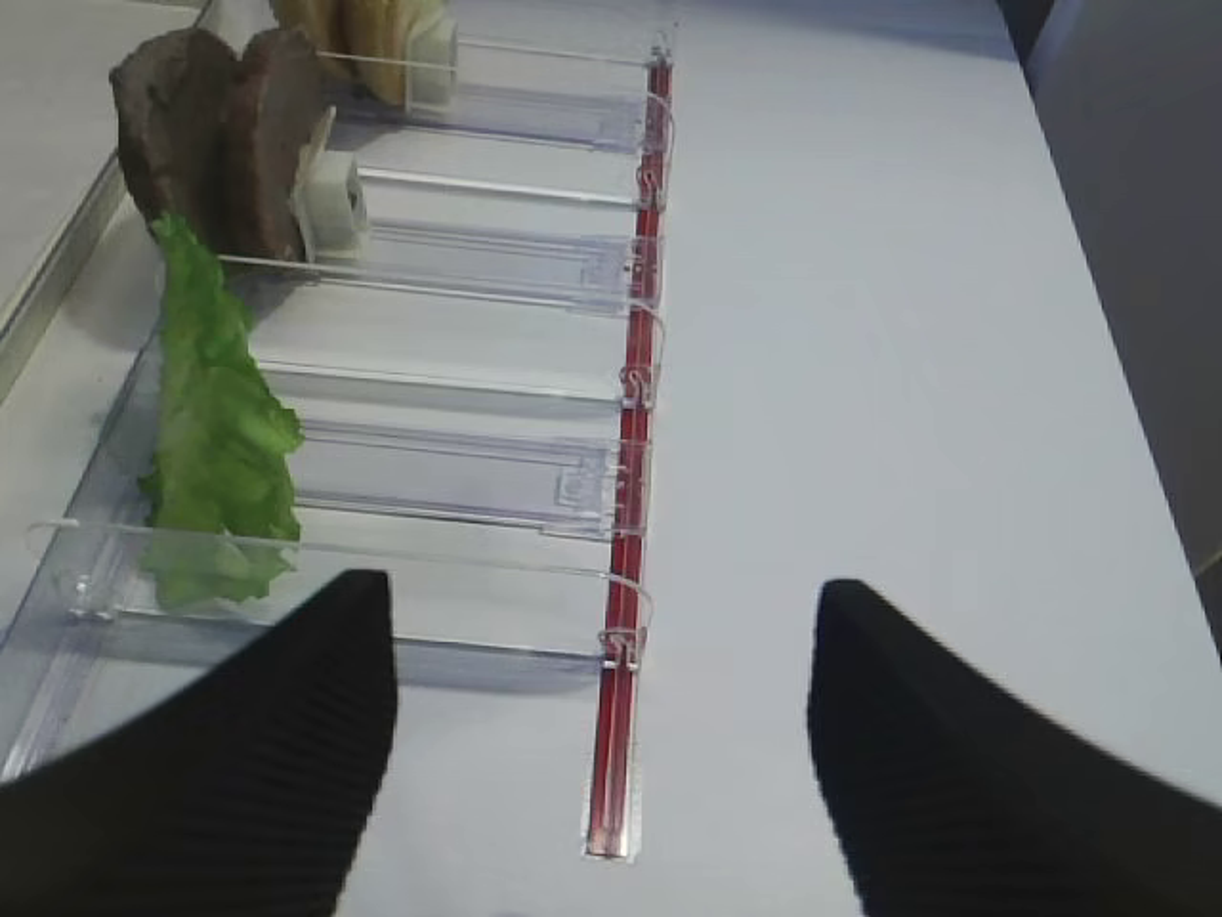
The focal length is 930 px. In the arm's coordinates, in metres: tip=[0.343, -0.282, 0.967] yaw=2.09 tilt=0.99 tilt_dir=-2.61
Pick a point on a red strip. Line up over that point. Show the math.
Red strip: pixel (608, 835)
Spot straight below the gripper: (613, 871)
Offset right in the image ~ -0.002 m
Offset up in the image ~ 0.009 m
Image right, in the arm's axes = (cos(yaw), sin(yaw)) = (cos(2.09), sin(2.09)) = (-0.496, 0.868)
Image up, in the arm's axes = (-sin(yaw), cos(yaw)) = (-0.868, -0.496)
Move = offset right * image right + offset up * image up = -0.002 * (-0.496, 0.868) + 0.009 * (-0.868, -0.496) = (-0.007, -0.006) m
New position = tip + move = (0.343, -0.282) + (-0.007, -0.006) = (0.336, -0.288) m
Length of the move = sqrt((-0.007)**2 + (-0.006)**2) = 0.009 m
Already lined up (within 0.02 m)? 0.009 < 0.02, so yes
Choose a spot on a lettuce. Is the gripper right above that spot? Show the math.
Lettuce: pixel (218, 478)
Spot straight below the gripper: (613, 871)
Offset right in the image ~ -0.111 m
Offset up in the image ~ 0.091 m
Image right, in the arm's axes = (cos(yaw), sin(yaw)) = (cos(2.09), sin(2.09)) = (-0.496, 0.868)
Image up, in the arm's axes = (-sin(yaw), cos(yaw)) = (-0.868, -0.496)
Move = offset right * image right + offset up * image up = -0.111 * (-0.496, 0.868) + 0.091 * (-0.868, -0.496) = (-0.024, -0.141) m
New position = tip + move = (0.343, -0.282) + (-0.024, -0.141) = (0.319, -0.423) m
Length of the move = sqrt((-0.024)**2 + (-0.141)**2) = 0.143 m
Lined up (within 0.02 m)? 0.143 >= 0.02, so no
